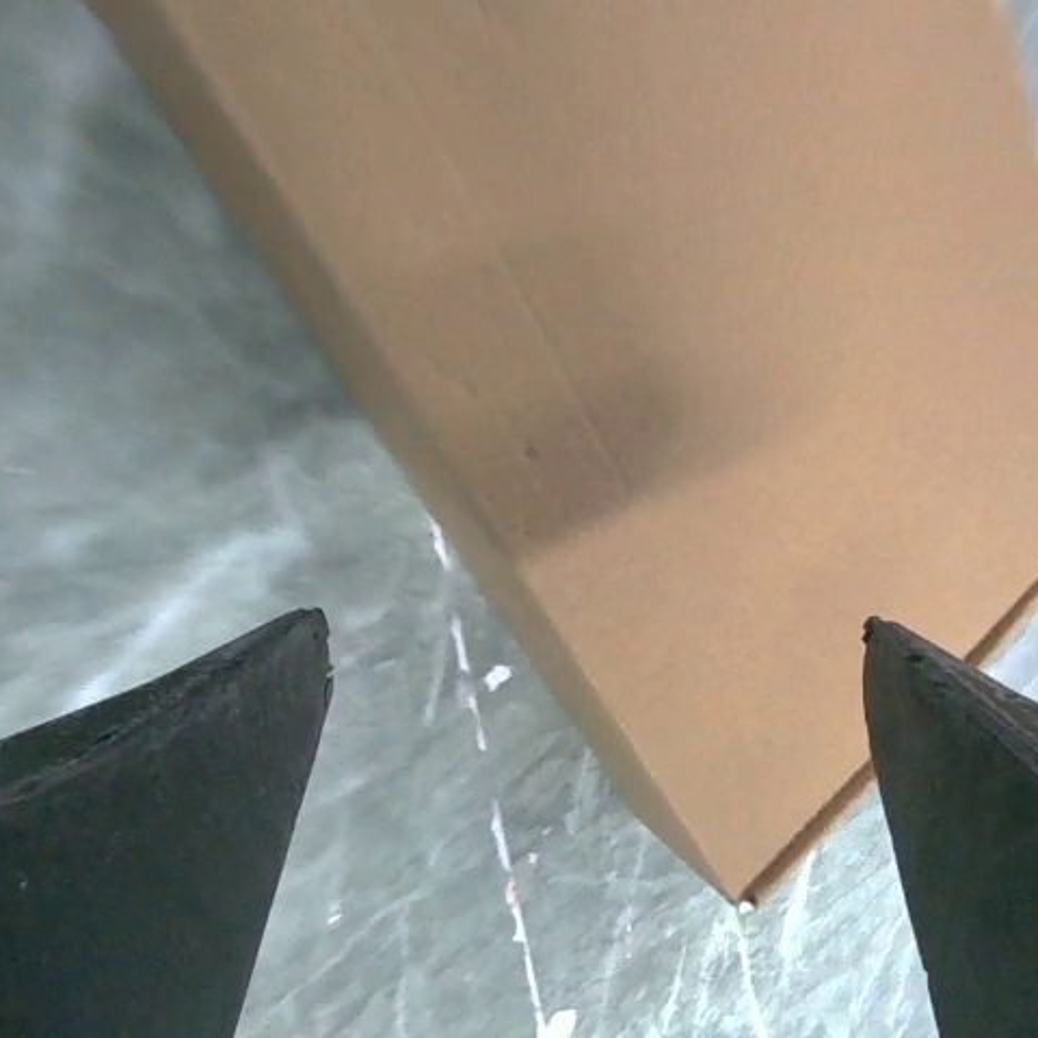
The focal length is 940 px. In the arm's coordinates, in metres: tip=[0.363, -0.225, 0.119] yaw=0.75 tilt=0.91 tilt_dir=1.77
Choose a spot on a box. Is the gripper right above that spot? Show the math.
Box: at (656, 236)
Spot straight below the gripper: (378, 539)
Offset right in the picture ≈ 0.037 m
Offset up in the picture ≈ 0.069 m
Picture right, in the arm's axes = (cos(yaw), sin(yaw)) = (cos(0.75), sin(0.75)) = (0.732, 0.682)
Picture up, in the arm's axes = (-sin(yaw), cos(yaw)) = (-0.682, 0.732)
Move = offset right × picture right + offset up × picture up = 0.037 × (0.732, 0.682) + 0.069 × (-0.682, 0.732) = (-0.020, 0.076) m
Goal = tip + move = (0.363, -0.225) + (-0.020, 0.076) = (0.343, -0.149) m
Length of the move = √((-0.020)² + 0.076²) = 0.079 m
Lined up (within 0.02 m)? 0.079 ≥ 0.02, so no
